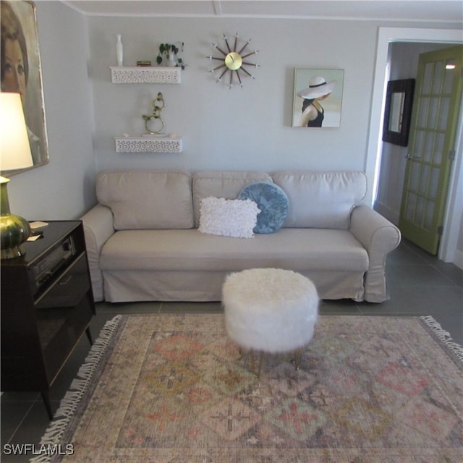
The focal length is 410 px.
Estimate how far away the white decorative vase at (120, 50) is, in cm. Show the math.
Opposite edges: (119, 34), (119, 66)
True size ≈ 27.5 cm
Size in pixels = 66 - 34 = 32 px
Depth = focal length * true size / size in pixels = 410 * 27.5 / 32 = 352.3 cm
